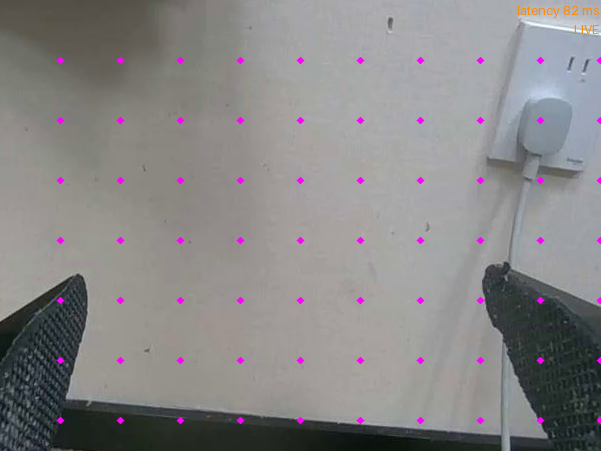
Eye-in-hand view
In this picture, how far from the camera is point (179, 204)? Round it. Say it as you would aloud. Forty-six centimetres.
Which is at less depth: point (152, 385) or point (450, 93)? Point (450, 93).
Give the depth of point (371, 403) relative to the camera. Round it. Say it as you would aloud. Fifty-six centimetres.
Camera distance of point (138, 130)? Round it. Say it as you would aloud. Forty-three centimetres.
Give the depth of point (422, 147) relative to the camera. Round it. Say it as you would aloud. Forty-six centimetres.
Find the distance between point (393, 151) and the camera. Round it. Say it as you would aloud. Forty-six centimetres.
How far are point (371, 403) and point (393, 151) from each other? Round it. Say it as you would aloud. Twenty-three centimetres.
